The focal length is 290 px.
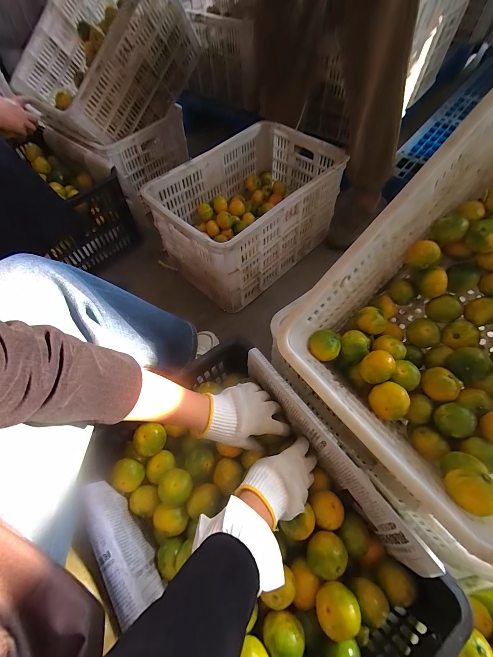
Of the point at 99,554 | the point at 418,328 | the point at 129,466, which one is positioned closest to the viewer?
the point at 99,554

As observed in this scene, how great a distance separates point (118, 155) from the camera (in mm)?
944

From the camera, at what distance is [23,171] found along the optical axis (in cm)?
65.3

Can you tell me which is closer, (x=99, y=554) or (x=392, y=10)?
(x=99, y=554)

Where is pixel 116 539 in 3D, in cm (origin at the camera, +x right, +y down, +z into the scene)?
(-18.0, 29.2, 39.5)

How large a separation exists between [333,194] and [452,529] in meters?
0.87

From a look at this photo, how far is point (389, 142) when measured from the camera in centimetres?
76.9

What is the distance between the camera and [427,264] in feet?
1.67

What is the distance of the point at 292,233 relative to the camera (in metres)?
0.85

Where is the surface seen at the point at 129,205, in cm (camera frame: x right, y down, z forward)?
(-42.3, -44.5, 103.1)

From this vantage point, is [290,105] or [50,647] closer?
[50,647]

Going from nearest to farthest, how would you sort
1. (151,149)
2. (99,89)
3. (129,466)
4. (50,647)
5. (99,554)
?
(50,647) < (99,554) < (129,466) < (99,89) < (151,149)

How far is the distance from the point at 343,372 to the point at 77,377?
0.46m

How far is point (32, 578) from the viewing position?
0.892 feet

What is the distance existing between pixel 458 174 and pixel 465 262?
0.17 meters

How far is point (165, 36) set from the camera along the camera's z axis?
0.92 meters

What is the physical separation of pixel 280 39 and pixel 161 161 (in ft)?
1.81

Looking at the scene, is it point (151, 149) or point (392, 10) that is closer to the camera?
point (392, 10)

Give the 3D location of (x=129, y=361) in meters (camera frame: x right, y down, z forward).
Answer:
(-0.146, 0.041, 0.356)

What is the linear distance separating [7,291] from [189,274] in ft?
2.14

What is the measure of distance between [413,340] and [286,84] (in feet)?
3.15

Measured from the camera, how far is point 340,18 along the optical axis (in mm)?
834

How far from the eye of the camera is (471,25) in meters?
1.41
